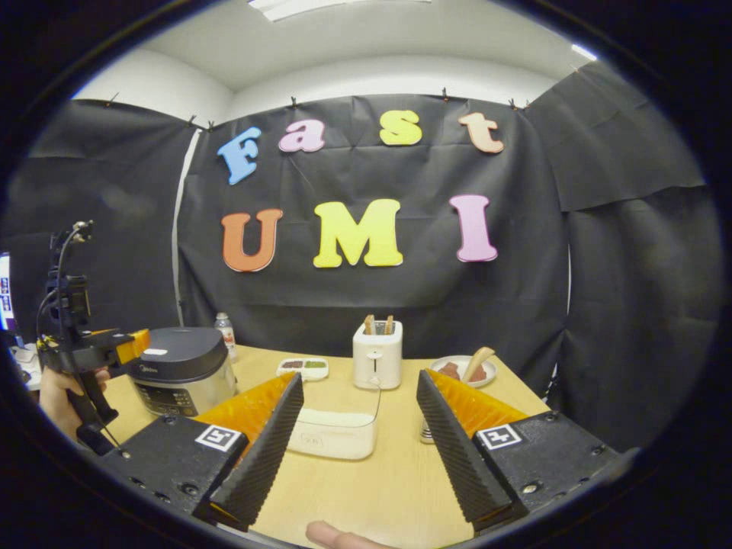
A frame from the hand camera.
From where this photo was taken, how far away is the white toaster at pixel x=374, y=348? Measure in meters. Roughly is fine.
approximately 0.58 m
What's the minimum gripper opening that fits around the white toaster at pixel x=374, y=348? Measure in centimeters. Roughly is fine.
approximately 12 cm
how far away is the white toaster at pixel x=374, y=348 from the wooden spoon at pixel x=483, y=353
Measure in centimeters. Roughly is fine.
approximately 27 cm
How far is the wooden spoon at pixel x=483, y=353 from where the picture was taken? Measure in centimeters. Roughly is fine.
approximately 40 cm
